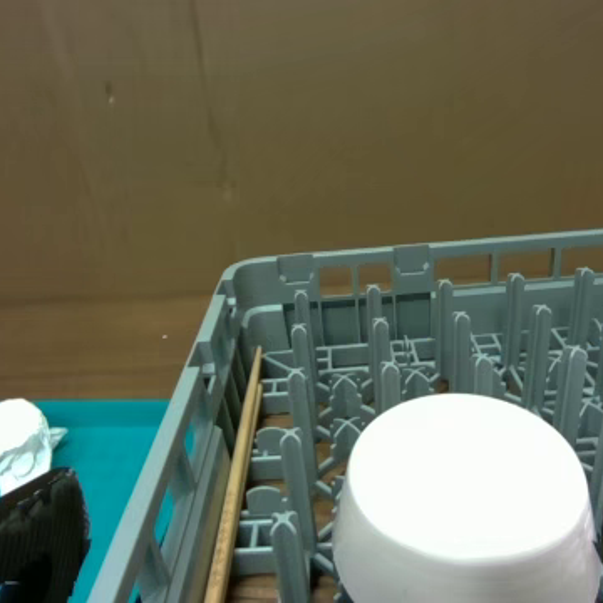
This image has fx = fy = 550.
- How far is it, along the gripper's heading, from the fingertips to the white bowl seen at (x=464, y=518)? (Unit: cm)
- 7.7 centimetres
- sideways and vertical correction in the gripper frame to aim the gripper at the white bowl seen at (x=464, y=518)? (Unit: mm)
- Right: 45 millimetres, down: 85 millimetres
